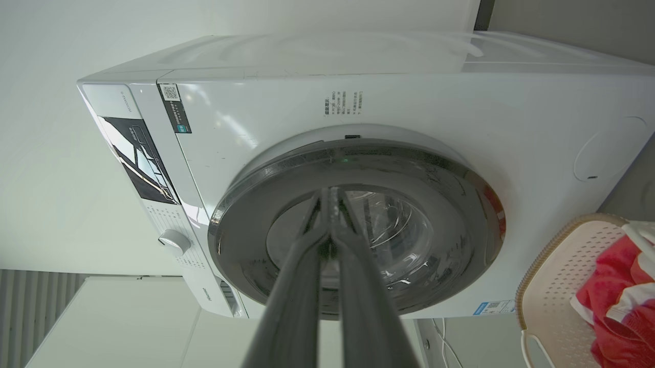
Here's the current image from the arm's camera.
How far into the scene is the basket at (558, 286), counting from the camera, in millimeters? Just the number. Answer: 451
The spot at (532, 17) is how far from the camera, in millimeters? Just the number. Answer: 577
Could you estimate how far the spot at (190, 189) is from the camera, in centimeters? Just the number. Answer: 41.3
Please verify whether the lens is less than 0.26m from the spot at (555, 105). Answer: no
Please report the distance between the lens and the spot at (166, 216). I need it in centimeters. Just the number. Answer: 46.0
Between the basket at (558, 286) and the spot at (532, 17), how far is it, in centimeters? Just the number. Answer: 61.6
